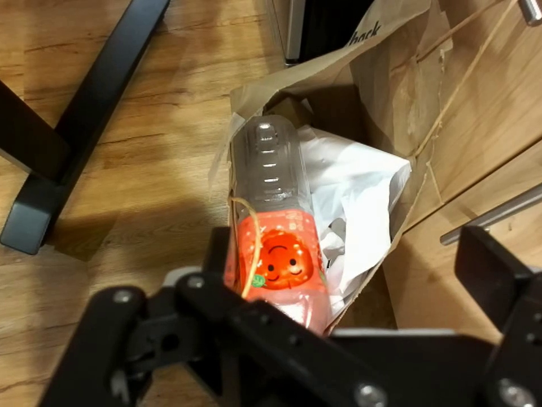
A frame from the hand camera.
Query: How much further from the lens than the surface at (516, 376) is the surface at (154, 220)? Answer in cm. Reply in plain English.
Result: Along the optical axis, the surface at (154, 220) is offset behind the surface at (516, 376) by 79.4 cm.
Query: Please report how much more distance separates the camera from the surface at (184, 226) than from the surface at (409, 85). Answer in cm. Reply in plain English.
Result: In this image, the surface at (184, 226) is behind the surface at (409, 85) by roughly 46.8 cm.
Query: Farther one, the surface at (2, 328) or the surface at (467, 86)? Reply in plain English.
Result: Comparing the surface at (2, 328) with the surface at (467, 86), the object at greater depth is the surface at (2, 328).
